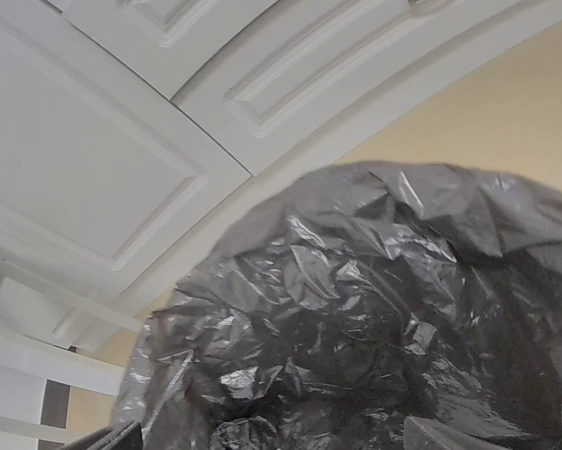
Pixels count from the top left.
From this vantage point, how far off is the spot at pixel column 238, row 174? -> Close to 48.0 cm.
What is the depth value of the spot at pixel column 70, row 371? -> 19.9 cm or so.
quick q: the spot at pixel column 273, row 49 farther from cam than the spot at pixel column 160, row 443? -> yes
